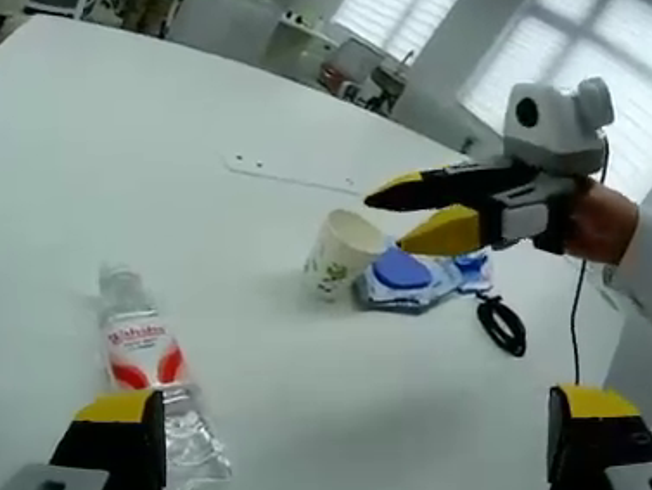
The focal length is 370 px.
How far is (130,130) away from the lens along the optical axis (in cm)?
43.5

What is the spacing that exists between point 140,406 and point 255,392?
0.19 metres

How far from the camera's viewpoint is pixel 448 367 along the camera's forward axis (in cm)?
40.8

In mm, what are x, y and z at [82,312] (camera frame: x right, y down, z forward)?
(-189, 53, 232)

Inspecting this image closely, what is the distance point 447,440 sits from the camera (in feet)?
1.03

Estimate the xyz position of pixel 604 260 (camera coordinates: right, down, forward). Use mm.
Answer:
(233, 15, 242)

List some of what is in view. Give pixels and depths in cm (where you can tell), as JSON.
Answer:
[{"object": "black looped cord", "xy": [504, 326]}, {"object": "paper cup", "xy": [343, 255], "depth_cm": 35.1}, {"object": "clear water bottle", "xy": [147, 376]}, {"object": "white round table", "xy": [52, 149], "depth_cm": 32.5}]

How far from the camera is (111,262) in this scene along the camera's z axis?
11.06 inches

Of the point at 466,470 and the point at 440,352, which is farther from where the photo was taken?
the point at 440,352

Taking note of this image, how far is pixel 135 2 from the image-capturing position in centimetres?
190.3

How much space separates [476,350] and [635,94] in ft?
8.26

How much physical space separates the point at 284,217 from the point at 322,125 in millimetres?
460

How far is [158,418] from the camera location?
92mm

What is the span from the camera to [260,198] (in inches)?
18.90

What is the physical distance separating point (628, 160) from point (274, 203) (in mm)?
2457

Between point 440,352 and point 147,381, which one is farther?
point 440,352

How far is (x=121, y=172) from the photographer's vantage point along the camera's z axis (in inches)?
14.51

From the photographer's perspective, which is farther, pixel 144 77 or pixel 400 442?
pixel 144 77
